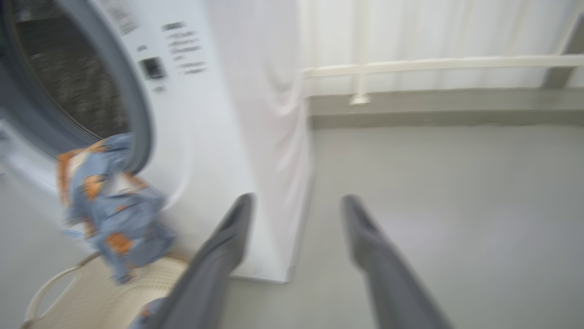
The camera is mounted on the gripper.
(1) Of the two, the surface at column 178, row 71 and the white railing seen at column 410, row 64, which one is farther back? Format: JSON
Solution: {"result": "white railing seen at column 410, row 64"}
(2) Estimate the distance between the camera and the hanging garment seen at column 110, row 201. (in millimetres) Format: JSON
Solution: {"result_mm": 310}
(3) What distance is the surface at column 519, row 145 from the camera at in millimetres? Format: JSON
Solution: {"result_mm": 669}
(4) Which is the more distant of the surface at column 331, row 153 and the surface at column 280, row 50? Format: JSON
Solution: {"result": "surface at column 331, row 153"}
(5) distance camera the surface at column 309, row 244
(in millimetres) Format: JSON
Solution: {"result_mm": 512}
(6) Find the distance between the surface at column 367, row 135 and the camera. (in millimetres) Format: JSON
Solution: {"result_mm": 839}
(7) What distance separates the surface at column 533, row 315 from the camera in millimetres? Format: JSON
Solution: {"result_mm": 335}
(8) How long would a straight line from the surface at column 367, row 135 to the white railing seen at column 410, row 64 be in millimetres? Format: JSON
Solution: {"result_mm": 295}
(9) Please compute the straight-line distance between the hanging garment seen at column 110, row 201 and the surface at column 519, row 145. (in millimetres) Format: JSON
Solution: {"result_mm": 1035}
